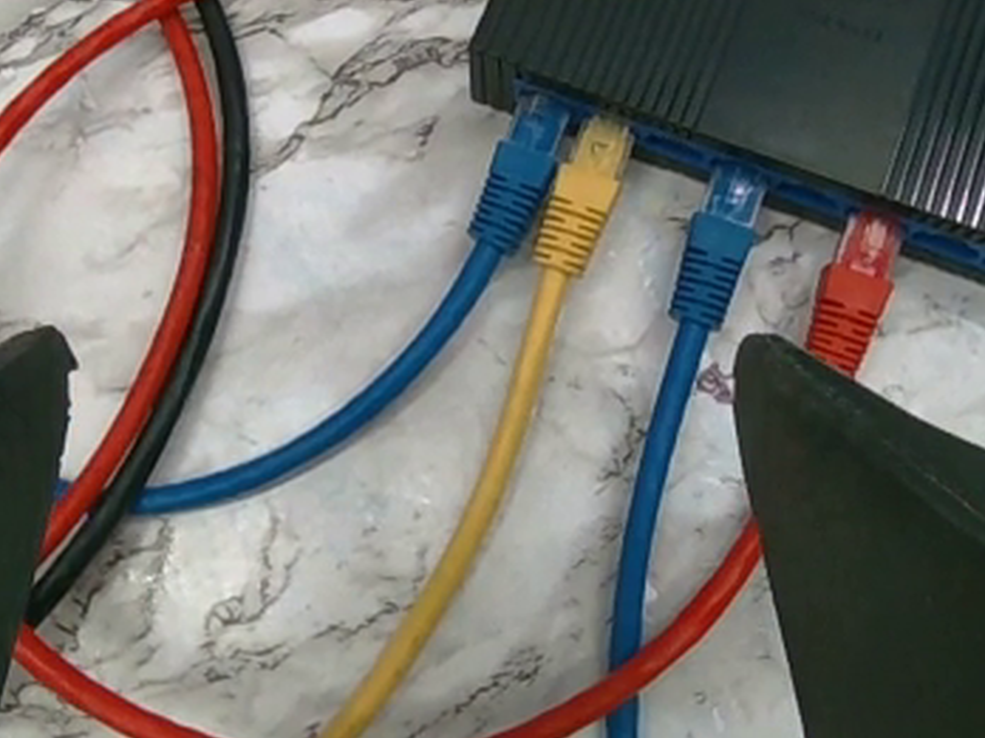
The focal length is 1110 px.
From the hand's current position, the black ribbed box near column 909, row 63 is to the right.
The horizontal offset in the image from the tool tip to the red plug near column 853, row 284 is eighty-eight millimetres to the right.
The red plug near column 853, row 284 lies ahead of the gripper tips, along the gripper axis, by fifty-two millimetres.
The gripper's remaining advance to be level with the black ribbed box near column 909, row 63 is eighty-seven millimetres.
